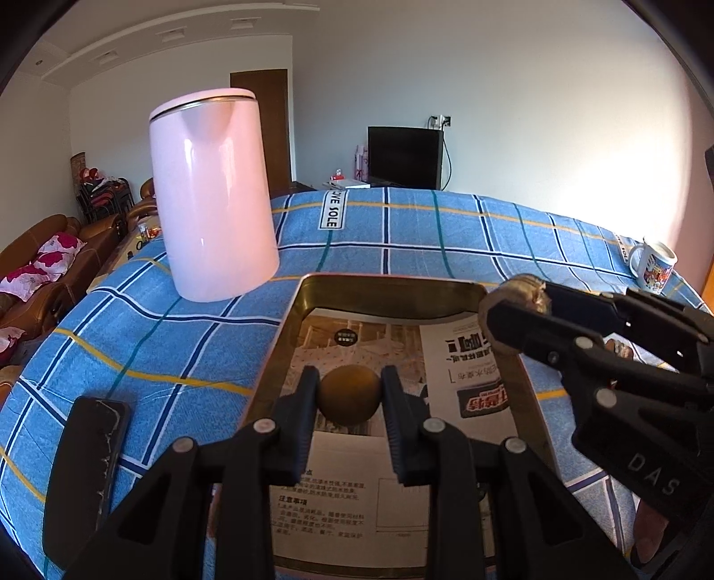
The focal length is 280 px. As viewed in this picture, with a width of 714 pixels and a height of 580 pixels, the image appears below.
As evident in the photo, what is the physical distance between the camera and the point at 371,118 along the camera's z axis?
6.553 ft

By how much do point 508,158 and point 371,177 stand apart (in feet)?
3.790

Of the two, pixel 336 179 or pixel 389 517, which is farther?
pixel 336 179

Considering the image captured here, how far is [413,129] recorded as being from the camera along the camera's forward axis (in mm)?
1436

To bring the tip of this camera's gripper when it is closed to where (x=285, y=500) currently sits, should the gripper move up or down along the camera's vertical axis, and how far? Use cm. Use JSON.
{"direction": "down", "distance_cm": 6.8}

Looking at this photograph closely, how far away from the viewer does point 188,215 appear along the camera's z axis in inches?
8.55

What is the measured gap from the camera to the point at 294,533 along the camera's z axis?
3.91 inches

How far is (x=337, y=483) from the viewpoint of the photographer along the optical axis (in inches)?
4.93

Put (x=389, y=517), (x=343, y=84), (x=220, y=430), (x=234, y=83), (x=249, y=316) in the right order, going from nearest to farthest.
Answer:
(x=389, y=517) < (x=220, y=430) < (x=249, y=316) < (x=343, y=84) < (x=234, y=83)

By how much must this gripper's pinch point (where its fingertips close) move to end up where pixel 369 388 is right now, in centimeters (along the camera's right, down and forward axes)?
(0.8, -0.2, -2.6)

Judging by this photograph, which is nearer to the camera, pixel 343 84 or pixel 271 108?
pixel 343 84

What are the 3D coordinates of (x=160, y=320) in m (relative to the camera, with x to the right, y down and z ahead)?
(-0.199, 0.016, 0.238)

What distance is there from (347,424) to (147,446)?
14.5 centimetres

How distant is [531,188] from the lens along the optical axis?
1.097 metres

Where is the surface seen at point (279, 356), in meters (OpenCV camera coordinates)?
(-0.043, 0.032, 0.163)

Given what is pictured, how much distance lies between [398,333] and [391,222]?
0.208 m

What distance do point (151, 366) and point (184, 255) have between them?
11.7cm

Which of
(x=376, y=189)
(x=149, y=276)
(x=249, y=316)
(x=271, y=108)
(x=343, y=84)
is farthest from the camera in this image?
(x=271, y=108)

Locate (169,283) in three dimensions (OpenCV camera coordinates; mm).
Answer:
(-223, -28, 286)

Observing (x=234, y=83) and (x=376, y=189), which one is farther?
(x=234, y=83)

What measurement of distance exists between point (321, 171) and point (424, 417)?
357.5 cm

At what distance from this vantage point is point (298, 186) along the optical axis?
12.959 feet

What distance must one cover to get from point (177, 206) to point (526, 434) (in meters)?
0.324

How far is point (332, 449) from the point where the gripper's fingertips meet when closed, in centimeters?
5.1

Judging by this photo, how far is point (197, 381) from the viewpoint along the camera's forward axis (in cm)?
17.5

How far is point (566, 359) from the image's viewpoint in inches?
2.76

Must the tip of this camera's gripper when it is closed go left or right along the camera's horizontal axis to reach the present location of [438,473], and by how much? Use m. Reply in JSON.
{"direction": "right", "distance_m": 0.024}
